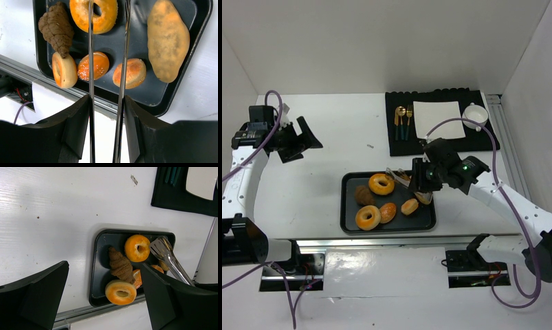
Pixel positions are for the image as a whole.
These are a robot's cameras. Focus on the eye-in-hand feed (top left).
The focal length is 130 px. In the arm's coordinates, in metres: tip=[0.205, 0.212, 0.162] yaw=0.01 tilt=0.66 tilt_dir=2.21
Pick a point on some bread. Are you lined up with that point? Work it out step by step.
Bread: at (169, 41)
Where the gripper would land if lowered straight down: (131, 75)
Error right in the picture ≈ 0.052 m
Error up in the picture ≈ 0.056 m
Picture right, in the arm's axes = (cos(yaw), sin(yaw)) = (cos(0.01), sin(0.01)) = (1.000, 0.010)
Picture up, in the arm's axes = (-sin(yaw), cos(yaw)) = (-0.010, 1.000)
Move = error right × picture right + error up × picture up = 0.052 × (1.000, 0.010) + 0.056 × (-0.010, 1.000) = (0.051, 0.057) m
Target = tip + move = (0.205, 0.212) + (0.051, 0.057) = (0.256, 0.269) m
Distance to move = √(0.051² + 0.057²) = 0.076 m
Lined up (within 0.02 m)? 0.076 ≥ 0.02, so no
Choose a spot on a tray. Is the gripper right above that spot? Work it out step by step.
Tray: at (152, 93)
Where the gripper would land if lowered straight down: (131, 75)
Error right in the picture ≈ 0.031 m
Error up in the picture ≈ -0.053 m
Picture right, in the arm's axes = (cos(yaw), sin(yaw)) = (cos(0.01), sin(0.01)) = (1.000, 0.010)
Picture up, in the arm's axes = (-sin(yaw), cos(yaw)) = (-0.010, 1.000)
Move = error right × picture right + error up × picture up = 0.031 × (1.000, 0.010) + (-0.053) × (-0.010, 1.000) = (0.032, -0.053) m
Target = tip + move = (0.205, 0.212) + (0.032, -0.053) = (0.237, 0.159) m
Distance to move = √(0.032² + (-0.053)²) = 0.062 m
Lined up (within 0.02 m)? 0.062 ≥ 0.02, so no
